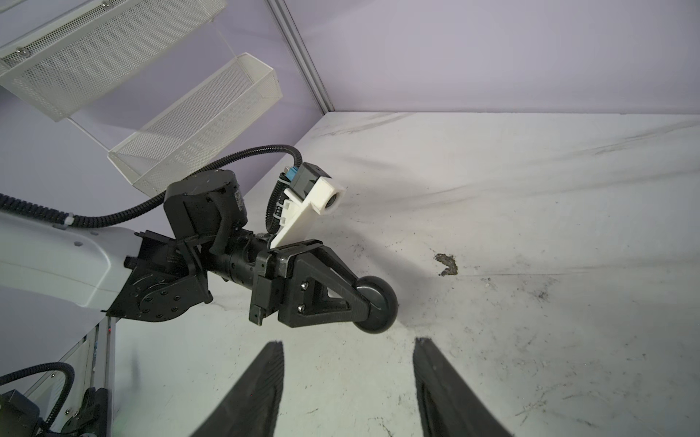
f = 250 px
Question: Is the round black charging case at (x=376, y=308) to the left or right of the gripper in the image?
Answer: right

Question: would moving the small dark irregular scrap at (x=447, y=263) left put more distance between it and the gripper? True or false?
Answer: false

